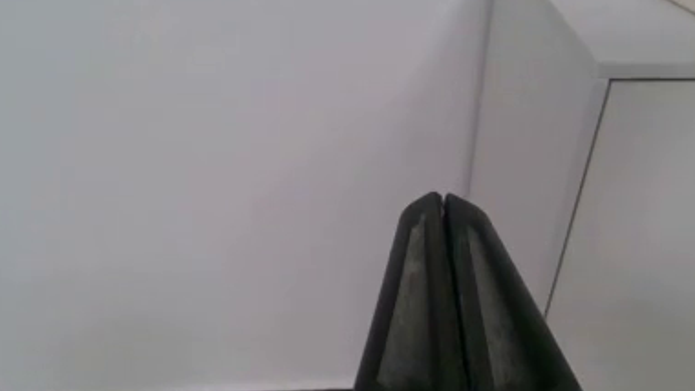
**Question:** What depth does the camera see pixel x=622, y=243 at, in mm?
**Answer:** around 378 mm

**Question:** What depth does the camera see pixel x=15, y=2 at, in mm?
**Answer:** around 517 mm

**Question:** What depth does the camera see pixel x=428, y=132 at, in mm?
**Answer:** around 595 mm

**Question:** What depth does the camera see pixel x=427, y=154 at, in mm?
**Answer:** around 610 mm

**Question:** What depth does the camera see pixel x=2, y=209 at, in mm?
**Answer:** around 647 mm

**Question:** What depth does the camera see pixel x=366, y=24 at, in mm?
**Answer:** around 529 mm

